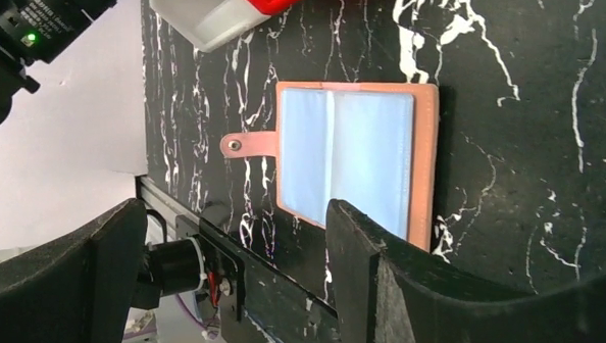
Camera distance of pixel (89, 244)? 3.8 inches
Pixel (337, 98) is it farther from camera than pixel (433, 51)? yes
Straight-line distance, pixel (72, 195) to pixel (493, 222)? 27.4 inches
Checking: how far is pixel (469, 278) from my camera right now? 3.3 inches
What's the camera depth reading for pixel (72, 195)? 28.4 inches
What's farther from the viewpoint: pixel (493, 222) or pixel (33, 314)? pixel (493, 222)
